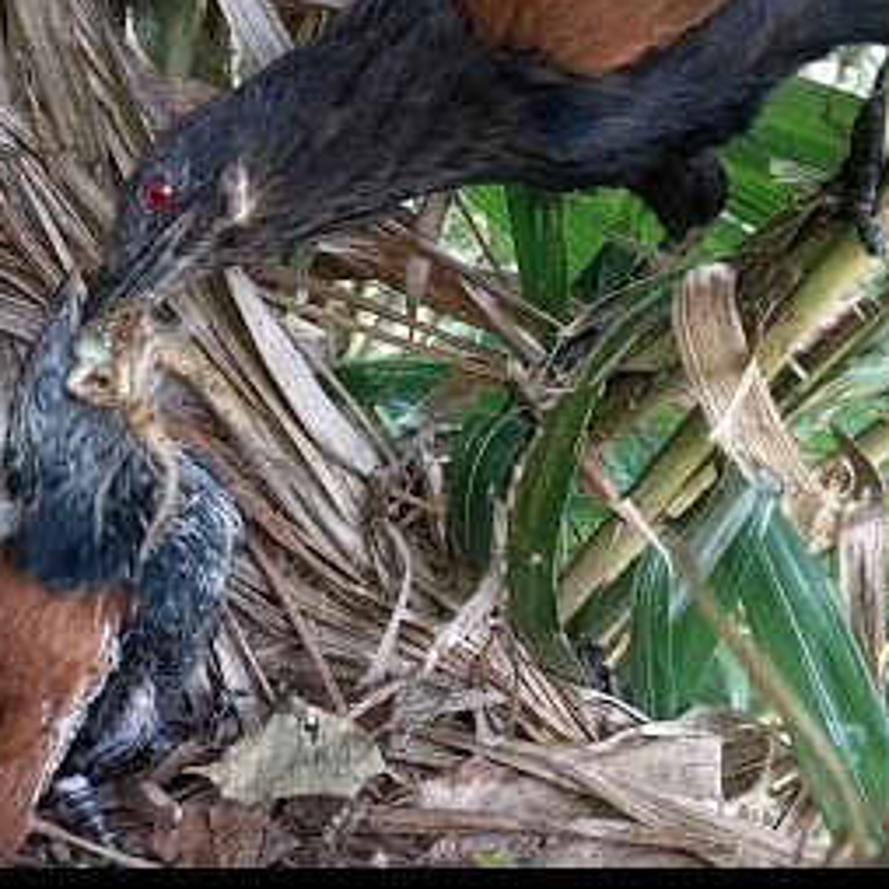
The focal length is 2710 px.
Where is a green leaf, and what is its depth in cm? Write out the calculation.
Location: (561, 474)
Endpoints: (523, 642), (642, 281)
Apparent size = sqrt((642 - 523)^2 + (642 - 281)^2) = 380 px
Physical size ≈ 10.8 cm
Depth = focal length * physical size / apparent size = 2710 * 10.8 / 380 = 77.0 cm
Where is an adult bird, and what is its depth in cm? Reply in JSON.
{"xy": [526, 85], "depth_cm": 79.7}
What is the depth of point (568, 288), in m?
0.833
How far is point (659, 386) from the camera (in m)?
0.771
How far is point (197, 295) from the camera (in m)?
0.874
